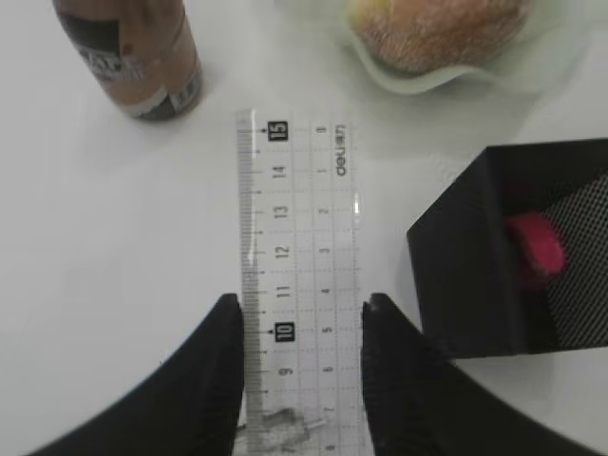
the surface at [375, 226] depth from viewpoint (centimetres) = 27.2
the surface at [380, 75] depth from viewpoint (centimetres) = 26.5
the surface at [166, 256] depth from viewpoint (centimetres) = 26.0
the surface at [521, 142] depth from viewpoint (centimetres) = 29.5
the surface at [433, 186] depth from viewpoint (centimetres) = 28.2
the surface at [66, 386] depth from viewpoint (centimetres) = 23.8
